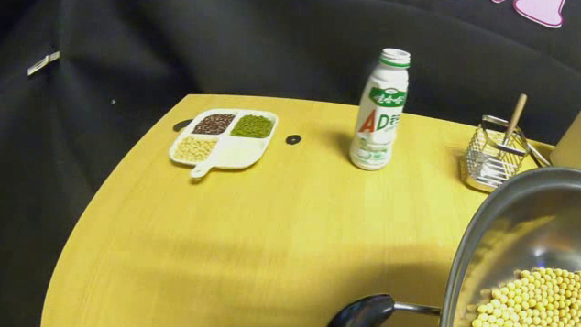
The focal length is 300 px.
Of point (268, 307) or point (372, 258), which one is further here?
point (372, 258)

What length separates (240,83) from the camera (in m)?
0.665

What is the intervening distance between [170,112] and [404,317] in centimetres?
60.6

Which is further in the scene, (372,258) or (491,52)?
(491,52)

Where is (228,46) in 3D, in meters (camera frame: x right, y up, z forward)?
(-0.160, 0.296, 0.608)

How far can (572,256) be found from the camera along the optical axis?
141mm

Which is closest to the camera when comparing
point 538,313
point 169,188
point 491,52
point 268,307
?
point 538,313

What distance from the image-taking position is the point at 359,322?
9.7 centimetres

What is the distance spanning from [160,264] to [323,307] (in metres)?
0.200

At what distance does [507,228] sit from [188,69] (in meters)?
0.694

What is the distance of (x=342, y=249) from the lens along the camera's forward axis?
32.4 centimetres

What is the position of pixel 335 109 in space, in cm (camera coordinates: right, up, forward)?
(9.1, 13.2, 61.8)

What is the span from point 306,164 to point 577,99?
82.0 cm

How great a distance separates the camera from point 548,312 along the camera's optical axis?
0.378 ft

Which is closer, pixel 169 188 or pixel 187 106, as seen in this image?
pixel 169 188

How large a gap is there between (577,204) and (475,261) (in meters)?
0.107

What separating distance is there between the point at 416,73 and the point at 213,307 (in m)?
0.647

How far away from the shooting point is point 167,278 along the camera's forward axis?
0.294 meters

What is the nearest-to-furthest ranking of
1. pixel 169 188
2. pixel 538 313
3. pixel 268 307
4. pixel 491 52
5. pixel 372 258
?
1. pixel 538 313
2. pixel 268 307
3. pixel 372 258
4. pixel 169 188
5. pixel 491 52

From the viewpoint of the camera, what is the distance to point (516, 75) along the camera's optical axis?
0.551m

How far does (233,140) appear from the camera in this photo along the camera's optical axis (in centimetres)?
47.6

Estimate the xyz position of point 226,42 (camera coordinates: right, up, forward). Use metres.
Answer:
(-0.164, 0.303, 0.601)

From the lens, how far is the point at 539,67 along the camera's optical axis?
51.8 cm
